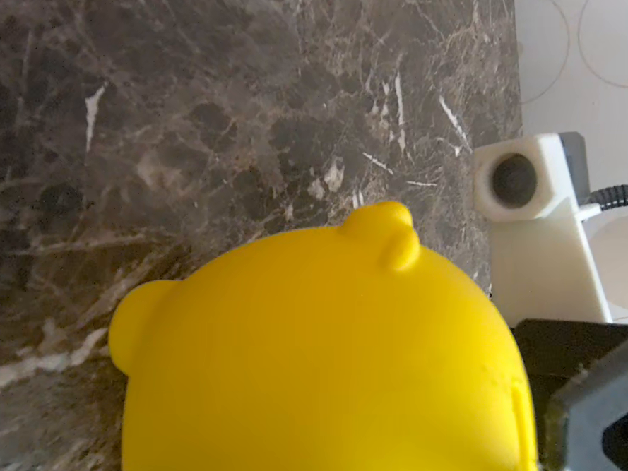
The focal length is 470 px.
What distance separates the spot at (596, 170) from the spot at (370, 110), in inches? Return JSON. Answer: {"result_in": 14.3}
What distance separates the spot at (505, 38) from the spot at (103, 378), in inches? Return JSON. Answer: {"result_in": 15.6}
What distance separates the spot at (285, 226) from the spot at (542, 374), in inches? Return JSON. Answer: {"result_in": 4.5}
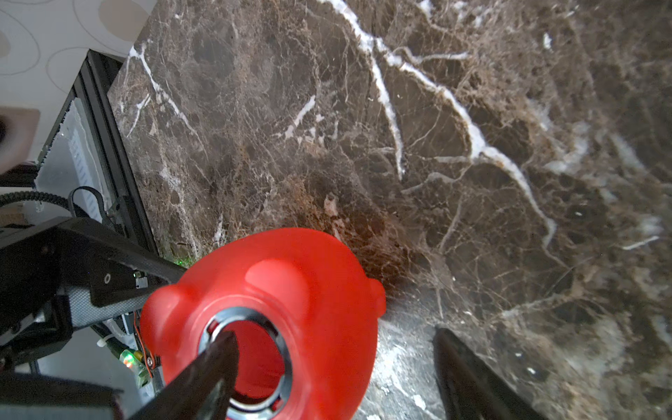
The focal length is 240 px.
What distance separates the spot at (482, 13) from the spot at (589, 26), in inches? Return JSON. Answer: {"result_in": 2.0}
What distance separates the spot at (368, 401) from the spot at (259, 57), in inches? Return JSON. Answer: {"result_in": 10.8}
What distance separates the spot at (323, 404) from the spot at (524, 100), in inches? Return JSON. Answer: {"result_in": 6.7}
